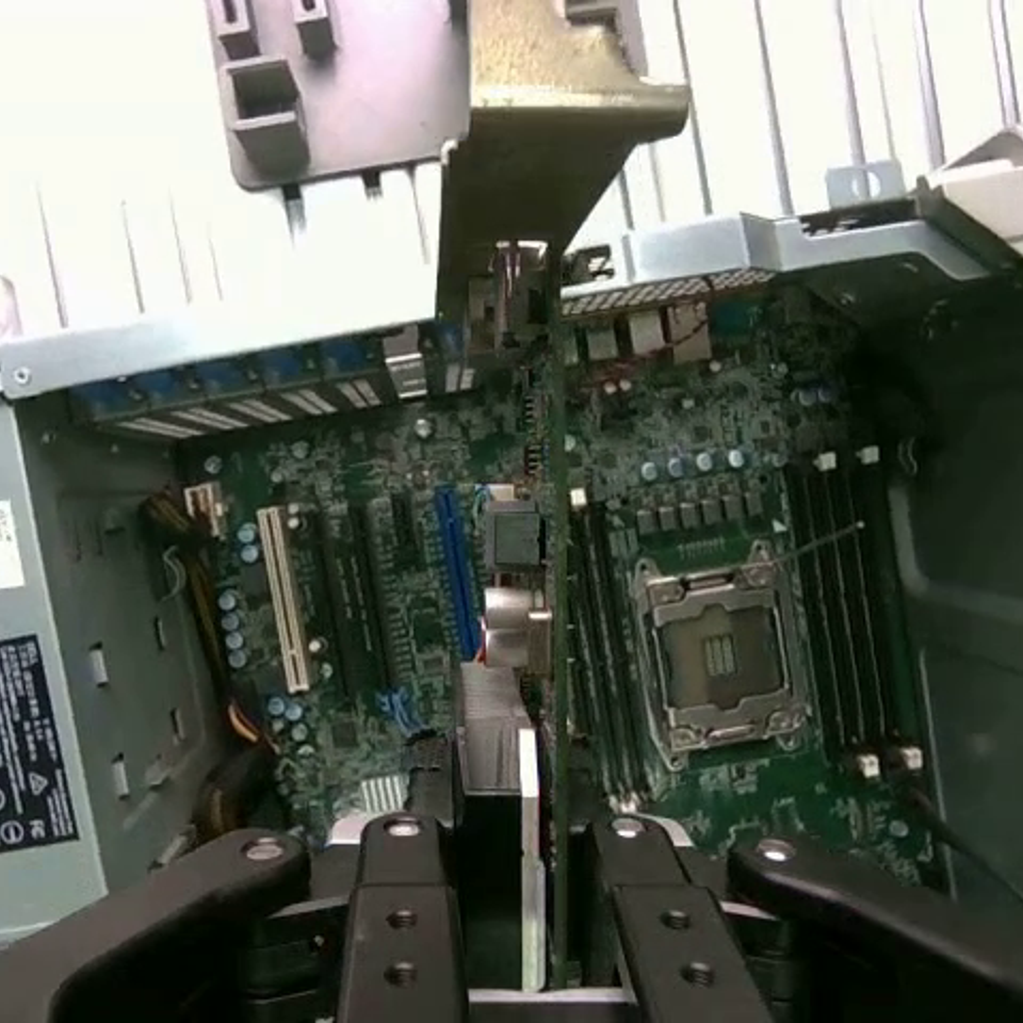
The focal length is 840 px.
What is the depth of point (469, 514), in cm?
39.3
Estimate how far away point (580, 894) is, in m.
0.11
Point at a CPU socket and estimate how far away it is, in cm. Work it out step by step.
Pixel: (715, 648)
Endpoints: (701, 574), (732, 742)
Size in pixels = √((732 - 701)² + (742 - 574)²) = 171 px
Actual size ≈ 8.1 cm
Depth = focal length × actual size / size in pixels = 840 × 8.1 / 171 = 39.8 cm
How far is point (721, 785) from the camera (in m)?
0.40
